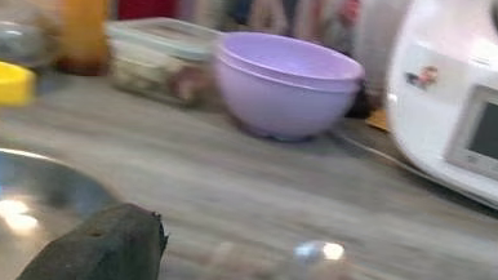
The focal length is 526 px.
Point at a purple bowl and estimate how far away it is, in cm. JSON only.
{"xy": [283, 87], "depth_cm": 45.5}
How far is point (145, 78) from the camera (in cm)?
51.3
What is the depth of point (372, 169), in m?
0.495
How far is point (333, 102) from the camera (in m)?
0.478
